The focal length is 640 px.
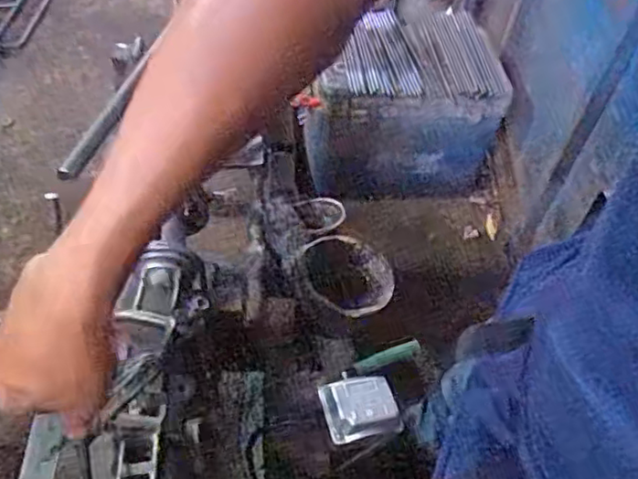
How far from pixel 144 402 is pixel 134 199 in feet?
1.076

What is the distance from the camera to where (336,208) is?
96.1 centimetres

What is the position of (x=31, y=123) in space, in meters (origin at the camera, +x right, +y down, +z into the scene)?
(-0.874, -0.352, 1.959)

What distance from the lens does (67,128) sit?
6.579 ft

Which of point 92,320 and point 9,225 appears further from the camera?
point 9,225

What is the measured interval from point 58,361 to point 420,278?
0.577m

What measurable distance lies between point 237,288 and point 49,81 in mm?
1635

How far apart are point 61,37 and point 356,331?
185.6 cm

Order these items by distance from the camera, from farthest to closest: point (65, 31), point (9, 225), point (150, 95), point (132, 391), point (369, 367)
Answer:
1. point (65, 31)
2. point (9, 225)
3. point (369, 367)
4. point (132, 391)
5. point (150, 95)

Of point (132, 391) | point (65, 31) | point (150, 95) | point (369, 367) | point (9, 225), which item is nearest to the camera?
point (150, 95)

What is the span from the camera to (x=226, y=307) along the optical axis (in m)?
0.756

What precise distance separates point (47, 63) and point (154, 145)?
2.047 m

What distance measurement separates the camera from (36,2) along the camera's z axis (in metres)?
2.310

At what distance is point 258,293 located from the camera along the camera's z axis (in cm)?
77.8

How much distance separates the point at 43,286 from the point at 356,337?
0.523 metres

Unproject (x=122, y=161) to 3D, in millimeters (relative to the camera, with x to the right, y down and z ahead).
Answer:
(-100, -40, 327)

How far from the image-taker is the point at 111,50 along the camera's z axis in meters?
2.217

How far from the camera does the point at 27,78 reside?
6.783ft

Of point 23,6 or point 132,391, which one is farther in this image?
point 23,6

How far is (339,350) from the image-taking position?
0.804 meters

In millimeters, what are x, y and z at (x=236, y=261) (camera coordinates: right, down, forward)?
(-101, 27, 789)

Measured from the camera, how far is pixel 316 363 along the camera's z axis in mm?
797

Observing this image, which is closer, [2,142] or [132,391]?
[132,391]
